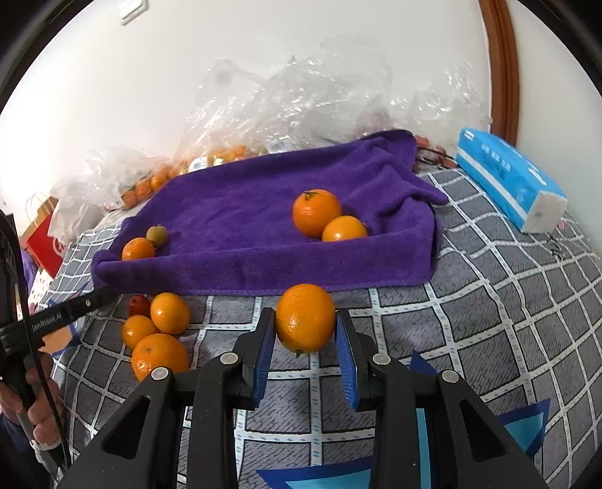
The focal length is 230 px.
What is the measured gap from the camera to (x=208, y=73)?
0.271 metres

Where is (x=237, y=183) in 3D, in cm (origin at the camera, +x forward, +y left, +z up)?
(31.8, 10.0, 10.6)

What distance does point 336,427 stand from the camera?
9.6 cm

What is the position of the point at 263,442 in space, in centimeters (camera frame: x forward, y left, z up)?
(9.3, 2.2, -10.0)

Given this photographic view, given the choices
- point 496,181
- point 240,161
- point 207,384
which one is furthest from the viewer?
point 240,161

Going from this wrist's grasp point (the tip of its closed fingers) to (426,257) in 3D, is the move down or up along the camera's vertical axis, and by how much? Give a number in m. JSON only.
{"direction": "up", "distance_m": 0.036}

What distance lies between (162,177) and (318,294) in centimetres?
45.9

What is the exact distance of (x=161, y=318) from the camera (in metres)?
0.140

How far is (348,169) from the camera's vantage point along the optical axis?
0.262 m

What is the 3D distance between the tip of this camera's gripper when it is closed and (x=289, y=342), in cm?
2.7

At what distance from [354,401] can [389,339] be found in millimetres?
73

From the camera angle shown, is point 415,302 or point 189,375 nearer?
point 189,375

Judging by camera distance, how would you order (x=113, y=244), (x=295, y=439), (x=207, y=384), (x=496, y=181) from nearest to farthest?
1. (x=207, y=384)
2. (x=295, y=439)
3. (x=496, y=181)
4. (x=113, y=244)

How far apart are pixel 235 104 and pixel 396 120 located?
287 mm

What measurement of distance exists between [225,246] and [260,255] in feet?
0.265

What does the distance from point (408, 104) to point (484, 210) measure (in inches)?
11.16

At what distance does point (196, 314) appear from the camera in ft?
0.550

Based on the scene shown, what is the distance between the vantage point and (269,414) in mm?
106

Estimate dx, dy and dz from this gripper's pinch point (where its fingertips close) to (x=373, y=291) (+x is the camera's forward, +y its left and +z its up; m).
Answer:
(0.025, -0.046, 0.012)

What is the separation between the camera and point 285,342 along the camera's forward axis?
0.106m

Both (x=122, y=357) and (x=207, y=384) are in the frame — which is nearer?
(x=207, y=384)

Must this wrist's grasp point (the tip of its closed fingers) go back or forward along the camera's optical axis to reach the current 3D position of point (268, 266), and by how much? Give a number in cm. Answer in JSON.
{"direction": "forward", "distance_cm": 2.8}

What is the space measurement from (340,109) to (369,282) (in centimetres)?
25.3

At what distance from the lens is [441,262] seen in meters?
0.156

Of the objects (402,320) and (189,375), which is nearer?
(189,375)

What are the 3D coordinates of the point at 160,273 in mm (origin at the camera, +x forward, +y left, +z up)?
(171, 125, -15)

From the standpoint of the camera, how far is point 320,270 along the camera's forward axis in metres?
0.155
